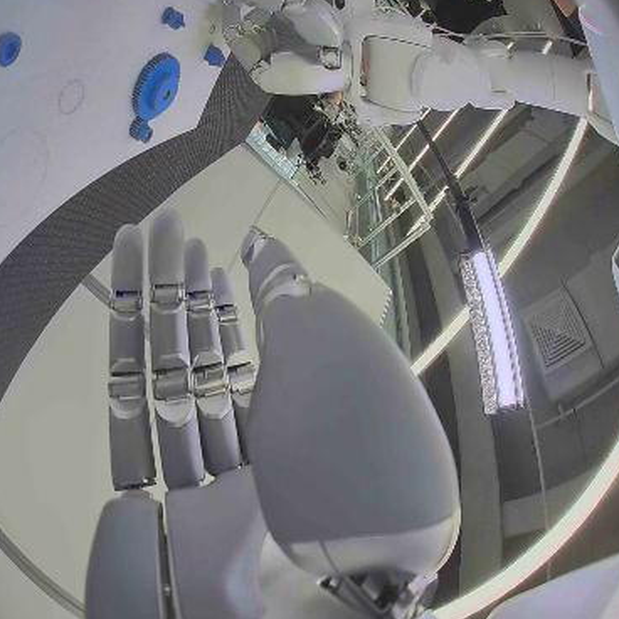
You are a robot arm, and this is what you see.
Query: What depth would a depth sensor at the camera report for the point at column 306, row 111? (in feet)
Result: approx. 4.9 ft
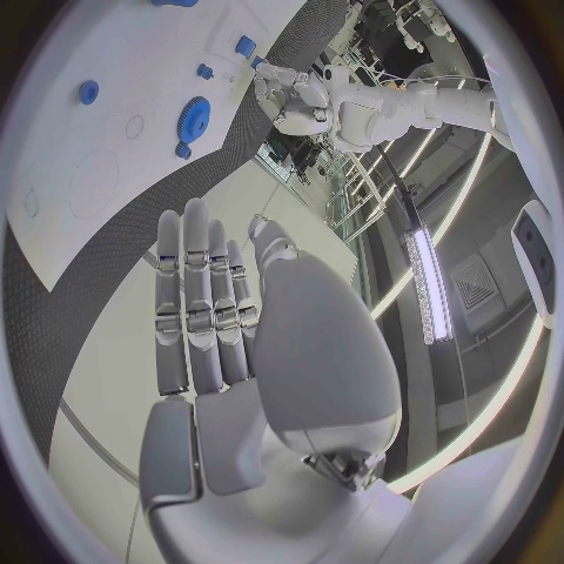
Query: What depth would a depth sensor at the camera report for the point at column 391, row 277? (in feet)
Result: approx. 7.2 ft
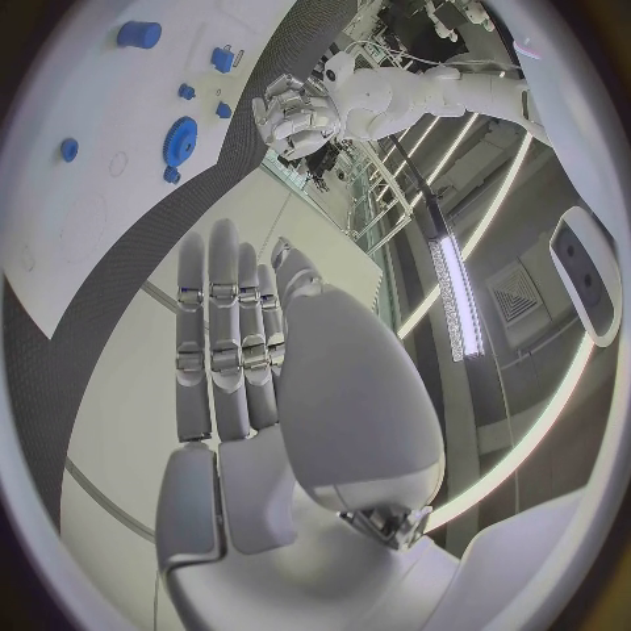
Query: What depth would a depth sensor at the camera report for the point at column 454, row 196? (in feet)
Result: approx. 8.5 ft
